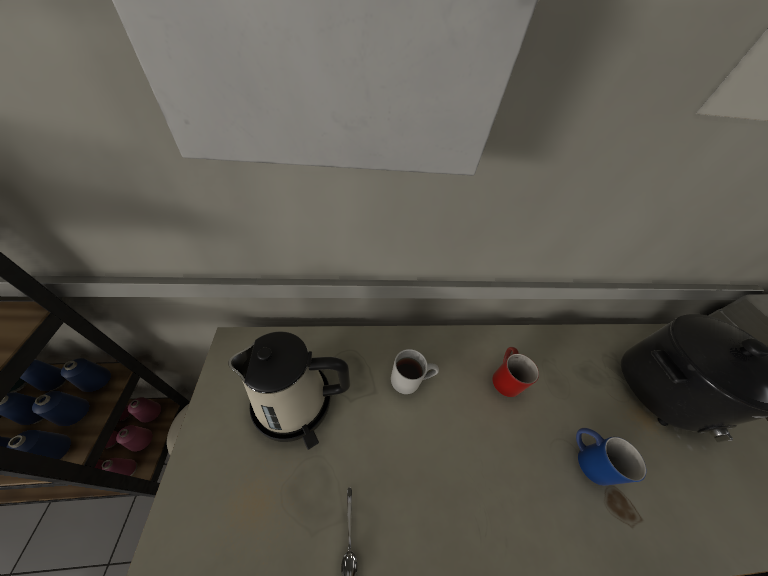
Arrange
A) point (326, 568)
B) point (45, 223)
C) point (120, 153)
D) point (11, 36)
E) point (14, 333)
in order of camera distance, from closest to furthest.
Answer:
point (11, 36) → point (120, 153) → point (326, 568) → point (45, 223) → point (14, 333)

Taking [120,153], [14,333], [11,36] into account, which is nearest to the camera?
[11,36]

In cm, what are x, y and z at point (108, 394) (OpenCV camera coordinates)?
(-81.1, 31.3, 81.8)

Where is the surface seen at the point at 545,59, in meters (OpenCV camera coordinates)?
(0.232, -0.328, 0.400)

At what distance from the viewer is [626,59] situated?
1.334ft

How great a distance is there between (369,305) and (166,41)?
650 millimetres

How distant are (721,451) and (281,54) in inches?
47.38

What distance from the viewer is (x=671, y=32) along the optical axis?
38.7 cm

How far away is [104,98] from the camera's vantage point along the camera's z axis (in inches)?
15.63

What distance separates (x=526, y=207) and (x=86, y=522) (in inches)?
74.14

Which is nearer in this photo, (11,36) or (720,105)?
(11,36)

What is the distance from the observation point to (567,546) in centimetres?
54.3

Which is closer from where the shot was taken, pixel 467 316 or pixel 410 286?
pixel 410 286

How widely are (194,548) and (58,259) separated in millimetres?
655

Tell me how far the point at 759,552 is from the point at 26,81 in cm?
150.7

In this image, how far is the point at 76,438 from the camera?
2.433 feet

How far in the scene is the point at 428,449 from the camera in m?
0.629

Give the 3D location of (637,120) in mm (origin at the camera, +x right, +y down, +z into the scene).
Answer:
(432, -285, 473)

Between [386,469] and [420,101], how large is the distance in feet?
2.168

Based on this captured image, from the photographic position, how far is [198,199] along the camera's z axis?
1.723ft

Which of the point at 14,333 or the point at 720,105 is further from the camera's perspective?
the point at 14,333

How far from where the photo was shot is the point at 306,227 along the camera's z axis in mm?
591

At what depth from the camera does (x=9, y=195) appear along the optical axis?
49.3 centimetres
